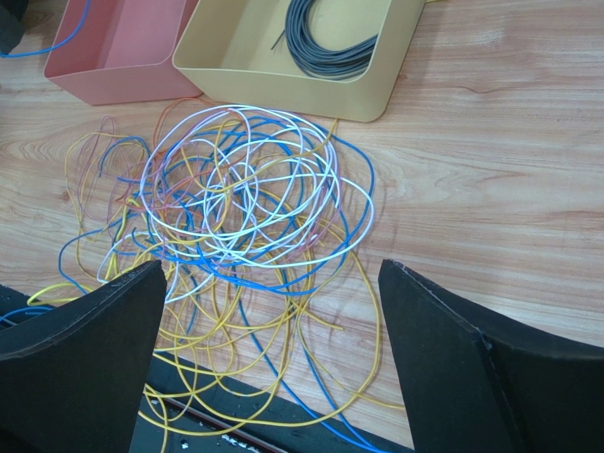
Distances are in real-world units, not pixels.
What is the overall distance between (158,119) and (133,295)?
0.344 metres

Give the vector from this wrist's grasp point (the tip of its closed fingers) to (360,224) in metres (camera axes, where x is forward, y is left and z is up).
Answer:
(0.145, -0.053, 0.018)

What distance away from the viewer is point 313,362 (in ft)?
0.958

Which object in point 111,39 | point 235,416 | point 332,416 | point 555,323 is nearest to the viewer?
point 555,323

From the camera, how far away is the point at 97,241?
0.401 metres

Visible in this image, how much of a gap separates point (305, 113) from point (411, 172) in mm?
102

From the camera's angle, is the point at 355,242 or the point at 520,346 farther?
the point at 355,242

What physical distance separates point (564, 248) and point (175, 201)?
30.5cm

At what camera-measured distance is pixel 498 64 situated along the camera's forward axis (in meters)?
0.302

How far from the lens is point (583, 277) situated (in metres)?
0.250

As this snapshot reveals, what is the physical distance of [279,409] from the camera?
29.1 cm

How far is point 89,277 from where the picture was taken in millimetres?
393

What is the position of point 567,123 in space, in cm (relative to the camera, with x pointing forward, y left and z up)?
(27.5, -17.2, 6.8)

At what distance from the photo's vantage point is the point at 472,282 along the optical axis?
270 millimetres

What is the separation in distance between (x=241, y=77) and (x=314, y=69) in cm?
7.0

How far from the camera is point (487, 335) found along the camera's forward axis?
81 mm

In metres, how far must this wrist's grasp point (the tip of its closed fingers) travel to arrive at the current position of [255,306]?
0.178

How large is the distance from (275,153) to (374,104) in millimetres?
95

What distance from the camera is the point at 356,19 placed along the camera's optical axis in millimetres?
353

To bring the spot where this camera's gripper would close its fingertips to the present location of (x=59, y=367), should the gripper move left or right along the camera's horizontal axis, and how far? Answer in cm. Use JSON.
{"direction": "left", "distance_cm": 3.5}

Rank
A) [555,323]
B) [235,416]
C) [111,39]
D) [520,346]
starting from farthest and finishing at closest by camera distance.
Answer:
1. [111,39]
2. [235,416]
3. [555,323]
4. [520,346]

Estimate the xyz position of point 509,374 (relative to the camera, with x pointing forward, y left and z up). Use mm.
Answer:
(69, -34, -24)

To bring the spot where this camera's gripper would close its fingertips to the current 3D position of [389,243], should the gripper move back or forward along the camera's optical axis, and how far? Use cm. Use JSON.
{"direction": "forward", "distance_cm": 14.7}

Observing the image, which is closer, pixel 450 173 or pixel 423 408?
pixel 423 408

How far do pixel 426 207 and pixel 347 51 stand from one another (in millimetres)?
144

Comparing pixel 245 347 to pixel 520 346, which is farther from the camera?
pixel 245 347

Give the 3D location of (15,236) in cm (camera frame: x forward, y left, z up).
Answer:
(45.3, 34.0, -1.2)
